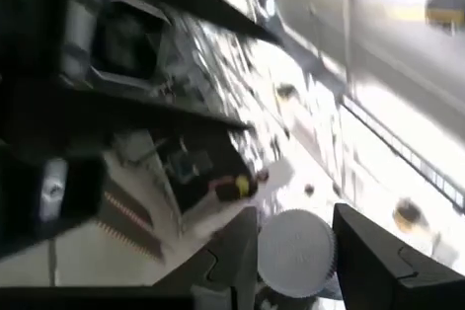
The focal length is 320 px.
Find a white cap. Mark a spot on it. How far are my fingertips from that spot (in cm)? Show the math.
Where the fingertips would meet: pixel (290, 220), depth ~ 10.9 cm
White cap: pixel (297, 241), depth ~ 10.1 cm
Ahead = object depth - fingertip depth = 10.1 - 10.9 = -0.8 cm
Right of the fingertips ~ 0.2 cm
Down from the fingertips ~ 0.5 cm
Straight-line distance = sqrt(ahead**2 + right**2 + down**2) = sqrt((-0.8)**2 + 0.2**2 + 0.5**2) = 1.0 cm
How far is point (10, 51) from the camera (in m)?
0.114
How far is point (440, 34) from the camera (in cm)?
224.6
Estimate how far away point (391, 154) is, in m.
3.491
